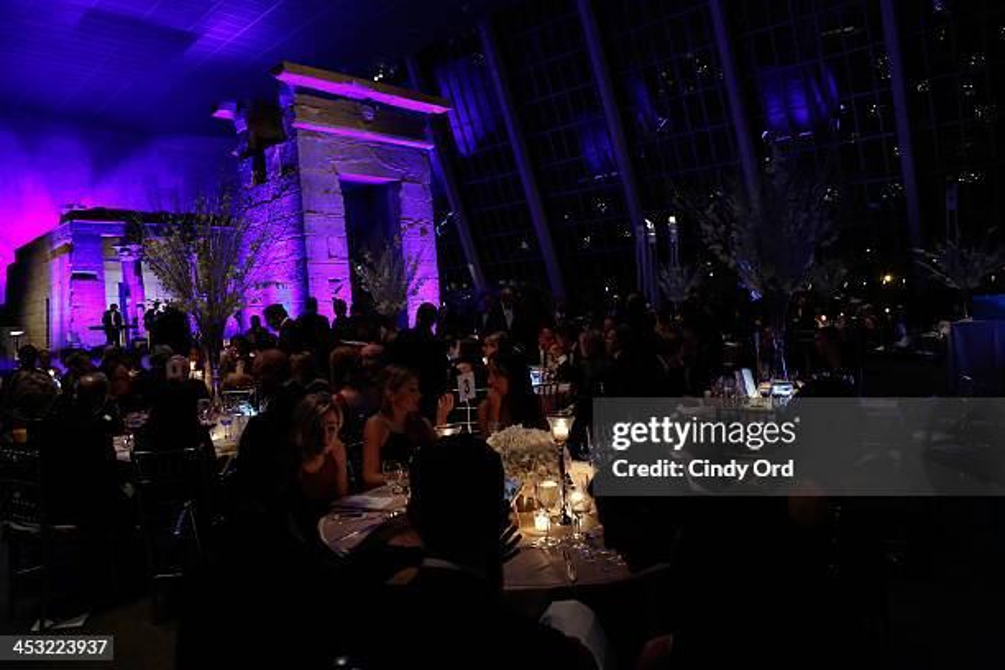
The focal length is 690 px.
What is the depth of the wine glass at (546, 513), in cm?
268.8
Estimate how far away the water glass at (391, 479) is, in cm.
301.4
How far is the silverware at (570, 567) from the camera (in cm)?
215.8
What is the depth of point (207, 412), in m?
5.684
